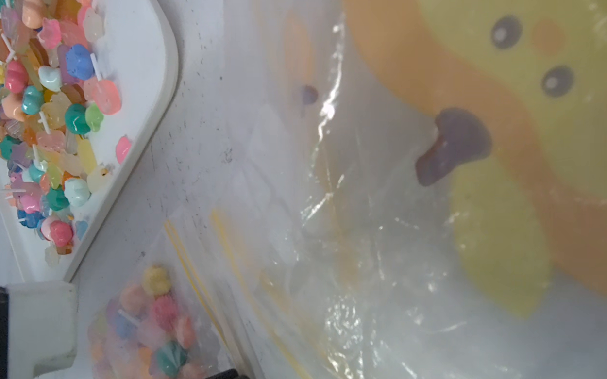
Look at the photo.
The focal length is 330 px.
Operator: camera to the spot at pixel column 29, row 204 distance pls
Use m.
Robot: 0.340
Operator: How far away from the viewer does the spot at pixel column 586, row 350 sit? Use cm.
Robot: 10.3
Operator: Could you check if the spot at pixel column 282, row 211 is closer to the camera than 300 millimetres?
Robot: yes
